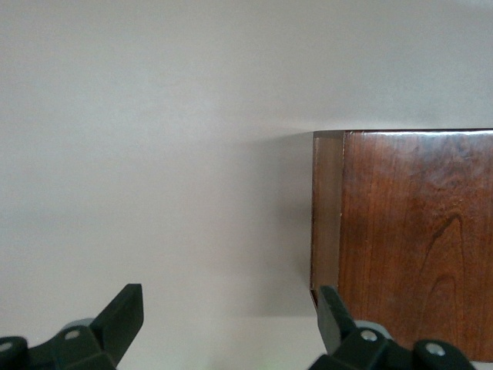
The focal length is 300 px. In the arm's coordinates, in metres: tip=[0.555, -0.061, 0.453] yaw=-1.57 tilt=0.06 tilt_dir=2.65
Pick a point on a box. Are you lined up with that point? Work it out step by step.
Box: at (416, 240)
Going straight down, the gripper lands at: (250, 187)
Error right in the image: about 0.235 m
Error up in the image: about -0.050 m
Image right, in the arm's axes = (cos(yaw), sin(yaw)) = (cos(-1.57), sin(-1.57)) = (0.001, -1.000)
Image up, in the arm's axes = (-sin(yaw), cos(yaw)) = (1.000, 0.001)
Move = error right * image right + error up * image up = 0.235 * (0.001, -1.000) + (-0.050) * (1.000, 0.001) = (-0.050, -0.235) m
Goal = tip + move = (0.555, -0.061) + (-0.050, -0.235) = (0.505, -0.296) m
Length of the move = sqrt((-0.050)^2 + (-0.235)^2) = 0.240 m
Lined up (within 0.02 m)? 0.240 >= 0.02, so no
